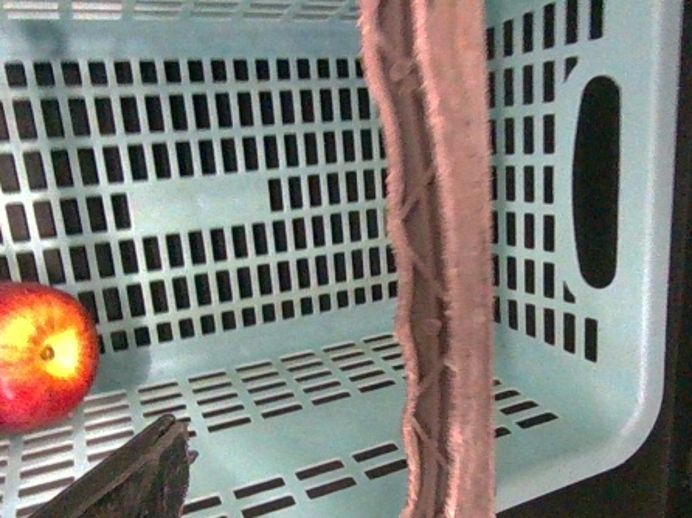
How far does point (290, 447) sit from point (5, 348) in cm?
14.0

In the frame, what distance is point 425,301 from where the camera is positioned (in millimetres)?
110

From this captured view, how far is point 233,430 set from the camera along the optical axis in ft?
1.079

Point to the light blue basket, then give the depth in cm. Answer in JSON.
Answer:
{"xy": [273, 112], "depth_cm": 39.4}

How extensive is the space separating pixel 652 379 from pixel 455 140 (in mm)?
256

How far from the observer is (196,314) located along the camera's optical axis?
38.3cm

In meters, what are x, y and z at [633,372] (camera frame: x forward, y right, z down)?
(0.303, 0.146, 0.058)

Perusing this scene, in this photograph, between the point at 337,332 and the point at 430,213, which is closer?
the point at 430,213

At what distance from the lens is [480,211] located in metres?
0.108

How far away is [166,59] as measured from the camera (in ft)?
1.173

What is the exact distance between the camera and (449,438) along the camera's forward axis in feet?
0.362

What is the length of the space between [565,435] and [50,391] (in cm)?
25.6

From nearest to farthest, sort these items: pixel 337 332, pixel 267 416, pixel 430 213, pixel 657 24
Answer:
pixel 430 213 < pixel 657 24 < pixel 267 416 < pixel 337 332

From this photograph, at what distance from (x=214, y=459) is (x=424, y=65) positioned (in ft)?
0.825

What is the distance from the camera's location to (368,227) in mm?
430

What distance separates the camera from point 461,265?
0.349ft

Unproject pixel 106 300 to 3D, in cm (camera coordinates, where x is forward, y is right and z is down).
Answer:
(36.3, -13.8, 2.4)

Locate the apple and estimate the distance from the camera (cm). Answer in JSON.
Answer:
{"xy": [2, 354], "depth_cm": 28.6}

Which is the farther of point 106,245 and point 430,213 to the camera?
point 106,245
